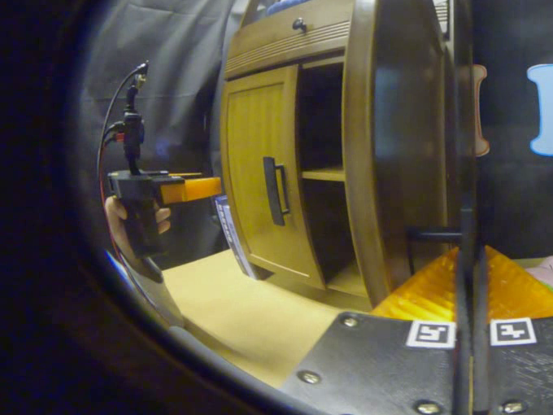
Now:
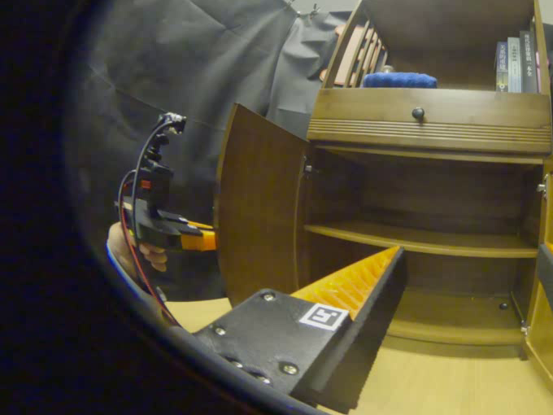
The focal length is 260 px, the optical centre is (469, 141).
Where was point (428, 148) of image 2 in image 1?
[311, 56]
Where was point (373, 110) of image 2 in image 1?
[268, 34]
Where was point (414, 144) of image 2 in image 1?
[298, 55]
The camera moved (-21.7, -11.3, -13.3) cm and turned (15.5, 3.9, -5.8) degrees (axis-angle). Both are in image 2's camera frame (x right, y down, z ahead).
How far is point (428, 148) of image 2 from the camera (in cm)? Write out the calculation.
In image 1: (311, 56)
Lens distortion: too large to triangulate
Depth by eye ~ 53.3 cm
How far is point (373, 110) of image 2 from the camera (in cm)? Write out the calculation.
In image 1: (268, 34)
Lens distortion: too large to triangulate
Depth by eye ~ 55.1 cm
